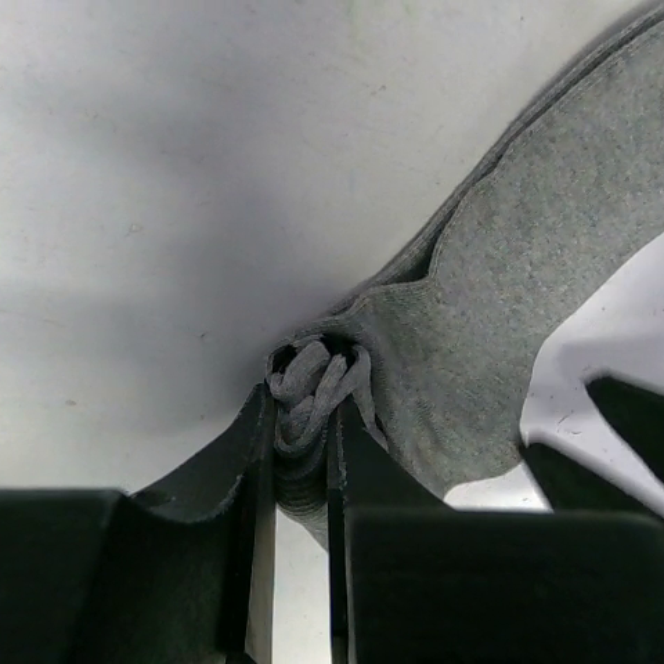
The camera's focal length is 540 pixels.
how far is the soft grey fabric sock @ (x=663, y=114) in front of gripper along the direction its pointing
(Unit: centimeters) 6.8
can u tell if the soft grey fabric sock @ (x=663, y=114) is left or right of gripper right
